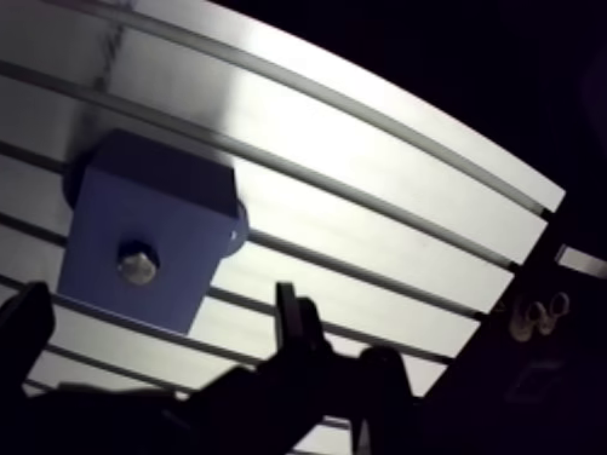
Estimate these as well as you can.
Can you estimate how wide the dark blue block actually is? (in m)
0.073
What's the distance from my viewpoint to the dark blue block? (in m)
0.207
